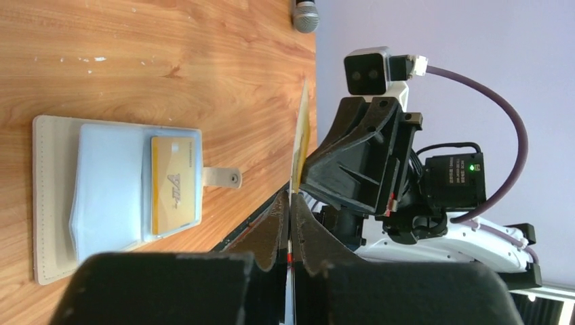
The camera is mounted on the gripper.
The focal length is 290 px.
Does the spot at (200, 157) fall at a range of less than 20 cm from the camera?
nope
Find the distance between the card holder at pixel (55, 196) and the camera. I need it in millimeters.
180 mm
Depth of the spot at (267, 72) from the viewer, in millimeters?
469 mm
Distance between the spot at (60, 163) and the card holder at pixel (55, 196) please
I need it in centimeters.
2 cm
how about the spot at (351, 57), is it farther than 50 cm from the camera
nope
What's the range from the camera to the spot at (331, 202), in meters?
0.23 m
